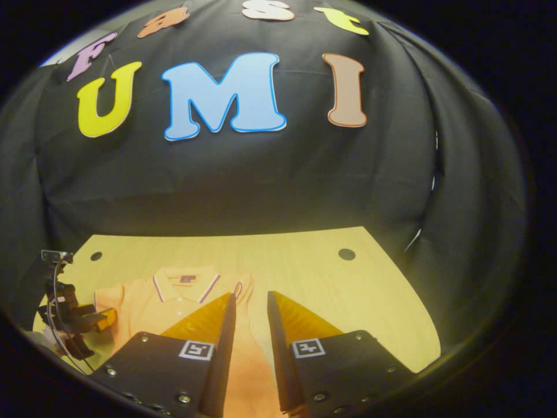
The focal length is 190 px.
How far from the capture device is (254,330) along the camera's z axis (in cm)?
29.4

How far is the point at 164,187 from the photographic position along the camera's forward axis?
0.510 metres

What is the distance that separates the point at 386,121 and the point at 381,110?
47 mm

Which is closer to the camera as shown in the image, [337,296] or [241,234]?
[337,296]

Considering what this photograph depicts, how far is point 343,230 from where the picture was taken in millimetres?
663

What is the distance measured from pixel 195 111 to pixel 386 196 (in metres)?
0.719

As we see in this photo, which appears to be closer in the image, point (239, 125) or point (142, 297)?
point (142, 297)

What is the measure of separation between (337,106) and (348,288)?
58.1 centimetres

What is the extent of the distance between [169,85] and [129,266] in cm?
66.4

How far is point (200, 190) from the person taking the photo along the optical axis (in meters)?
0.536

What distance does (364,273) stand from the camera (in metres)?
0.447

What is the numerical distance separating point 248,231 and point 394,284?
50.6 cm

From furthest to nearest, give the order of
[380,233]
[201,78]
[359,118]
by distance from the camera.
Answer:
[380,233], [359,118], [201,78]

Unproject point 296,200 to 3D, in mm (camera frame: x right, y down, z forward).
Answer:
(58, -31, 603)

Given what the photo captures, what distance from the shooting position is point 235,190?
55.4 centimetres

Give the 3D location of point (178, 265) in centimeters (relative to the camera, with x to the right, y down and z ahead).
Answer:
(-27.9, 18.3, 45.4)

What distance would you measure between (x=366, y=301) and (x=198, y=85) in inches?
31.44

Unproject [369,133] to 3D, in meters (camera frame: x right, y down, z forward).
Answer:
(0.311, -0.280, 0.522)

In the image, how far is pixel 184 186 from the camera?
0.520 metres

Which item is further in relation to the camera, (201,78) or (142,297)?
(201,78)

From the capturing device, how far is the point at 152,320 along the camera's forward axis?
0.839ft

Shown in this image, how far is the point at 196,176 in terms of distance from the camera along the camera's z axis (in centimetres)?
51.5

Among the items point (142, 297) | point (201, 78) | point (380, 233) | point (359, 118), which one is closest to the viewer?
point (142, 297)
